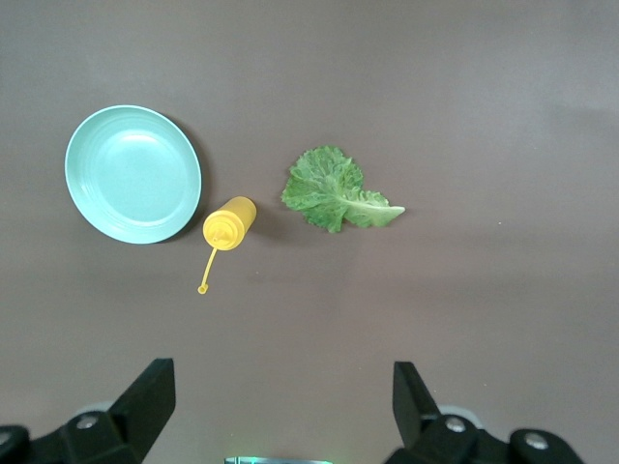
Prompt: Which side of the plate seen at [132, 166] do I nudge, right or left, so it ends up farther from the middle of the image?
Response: right

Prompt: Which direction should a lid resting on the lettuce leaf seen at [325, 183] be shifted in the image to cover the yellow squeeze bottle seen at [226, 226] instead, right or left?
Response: left

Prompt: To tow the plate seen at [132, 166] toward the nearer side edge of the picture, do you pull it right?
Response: no

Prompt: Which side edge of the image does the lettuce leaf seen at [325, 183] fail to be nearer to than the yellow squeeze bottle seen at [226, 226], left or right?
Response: left

